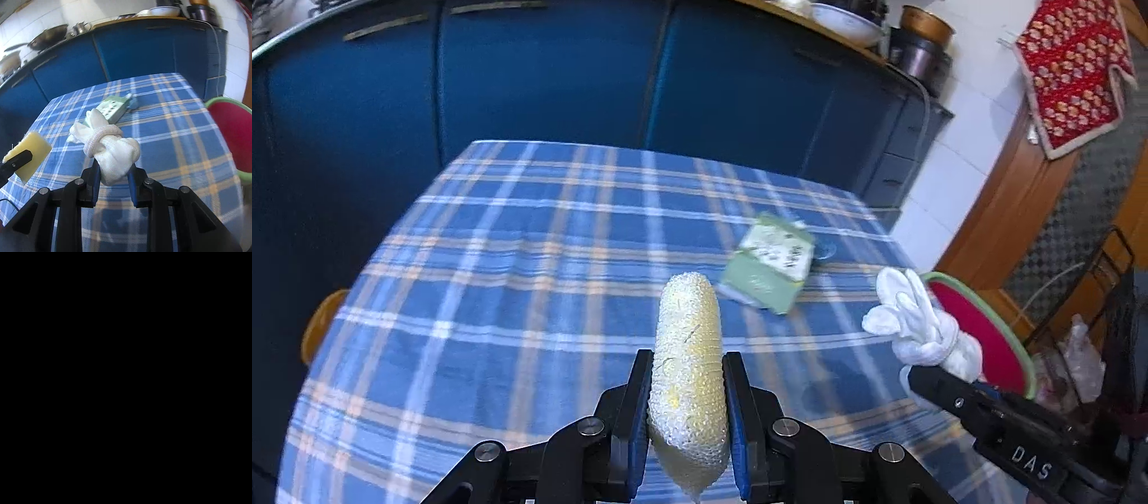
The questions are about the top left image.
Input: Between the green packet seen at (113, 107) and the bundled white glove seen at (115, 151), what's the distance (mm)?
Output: 162
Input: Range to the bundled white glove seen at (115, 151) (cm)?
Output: 9.2
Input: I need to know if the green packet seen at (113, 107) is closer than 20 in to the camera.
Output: Yes.
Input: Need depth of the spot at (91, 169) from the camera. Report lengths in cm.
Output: 9.0
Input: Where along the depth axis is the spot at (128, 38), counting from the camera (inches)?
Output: 20.0
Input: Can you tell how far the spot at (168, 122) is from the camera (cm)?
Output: 21.4
